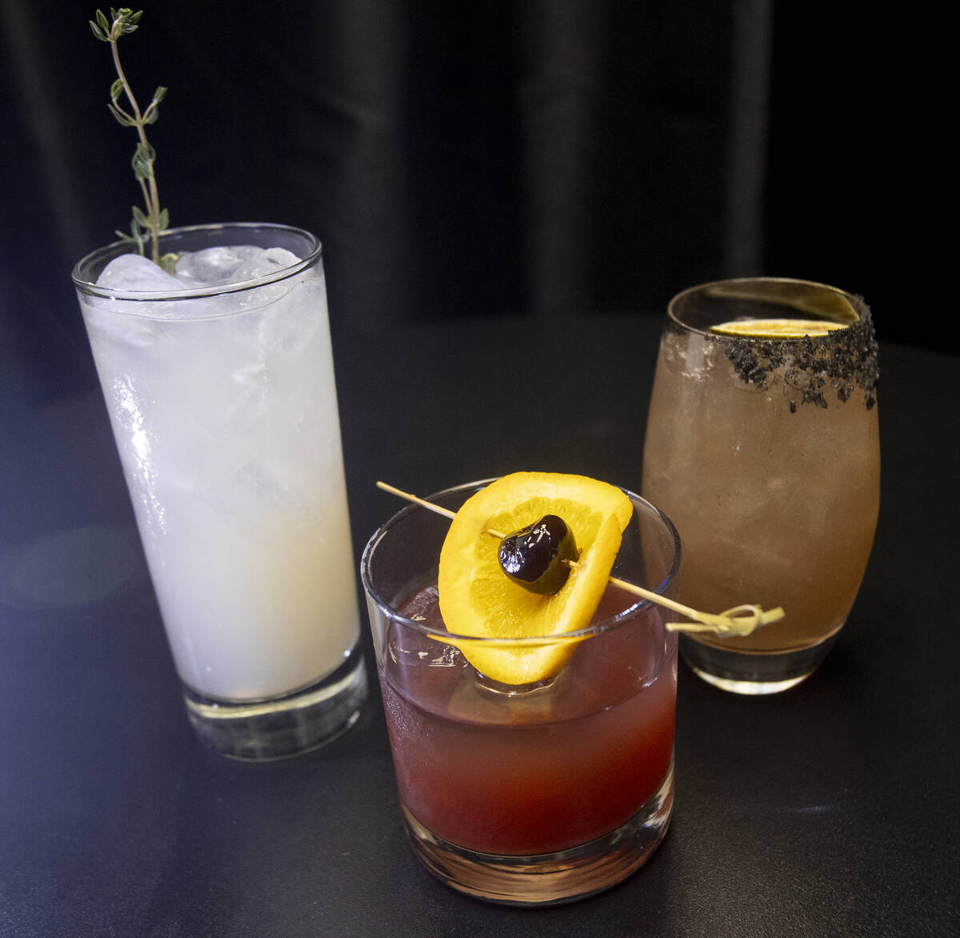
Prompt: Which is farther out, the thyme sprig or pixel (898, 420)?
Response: pixel (898, 420)

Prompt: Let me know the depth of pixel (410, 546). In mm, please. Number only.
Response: 495

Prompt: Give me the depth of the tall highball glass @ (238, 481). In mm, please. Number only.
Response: 505

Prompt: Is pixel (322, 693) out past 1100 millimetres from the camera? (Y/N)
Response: N

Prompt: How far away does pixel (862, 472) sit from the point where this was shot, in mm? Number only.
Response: 515

